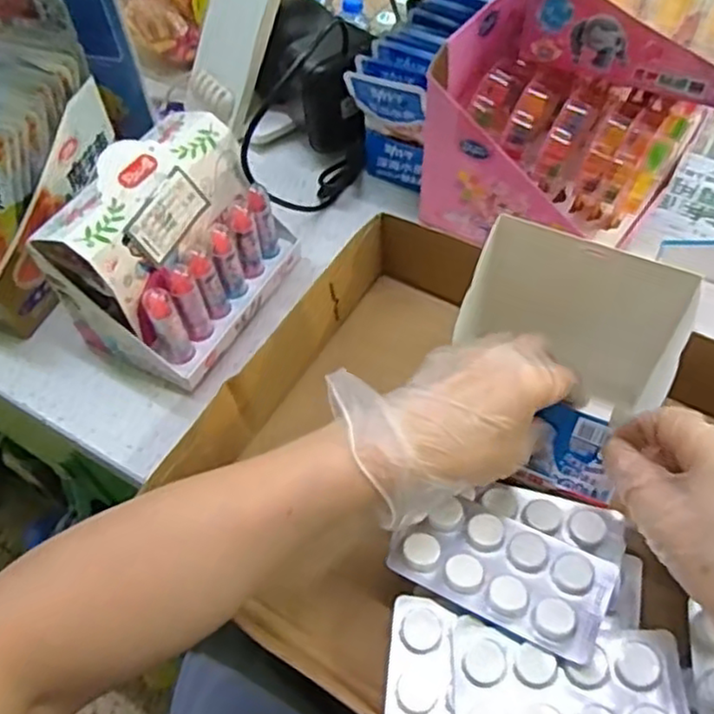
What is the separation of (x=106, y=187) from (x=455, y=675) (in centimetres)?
35.5

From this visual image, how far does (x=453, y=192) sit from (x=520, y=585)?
309 millimetres

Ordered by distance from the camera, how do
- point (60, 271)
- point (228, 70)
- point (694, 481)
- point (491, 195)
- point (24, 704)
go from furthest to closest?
1. point (228, 70)
2. point (491, 195)
3. point (60, 271)
4. point (694, 481)
5. point (24, 704)

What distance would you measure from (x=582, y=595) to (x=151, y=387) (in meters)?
0.32

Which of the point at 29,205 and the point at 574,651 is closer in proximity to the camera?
the point at 574,651

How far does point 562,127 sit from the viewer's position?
1.554 ft

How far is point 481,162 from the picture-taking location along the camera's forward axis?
1.659ft

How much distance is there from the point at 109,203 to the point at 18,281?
0.385 feet

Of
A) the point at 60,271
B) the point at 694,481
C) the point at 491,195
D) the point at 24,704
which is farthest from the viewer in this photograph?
the point at 491,195

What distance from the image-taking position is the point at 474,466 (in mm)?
356

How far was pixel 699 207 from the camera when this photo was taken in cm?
59.1

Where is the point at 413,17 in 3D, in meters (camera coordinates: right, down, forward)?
(0.046, -0.275, 0.562)

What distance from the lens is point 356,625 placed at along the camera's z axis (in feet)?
1.34

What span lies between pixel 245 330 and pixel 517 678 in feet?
1.03

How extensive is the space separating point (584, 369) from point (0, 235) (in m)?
0.42

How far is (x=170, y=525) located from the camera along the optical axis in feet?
1.05

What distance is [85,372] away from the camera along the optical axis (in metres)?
0.52

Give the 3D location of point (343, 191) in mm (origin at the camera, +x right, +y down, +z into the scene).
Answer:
(-12, -148, 619)

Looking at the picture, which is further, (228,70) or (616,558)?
(228,70)

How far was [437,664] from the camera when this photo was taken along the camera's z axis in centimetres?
35.8

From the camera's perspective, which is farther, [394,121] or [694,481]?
[394,121]

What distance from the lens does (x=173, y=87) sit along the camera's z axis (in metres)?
0.70

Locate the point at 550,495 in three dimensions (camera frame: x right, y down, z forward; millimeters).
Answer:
(118, 84, 421)
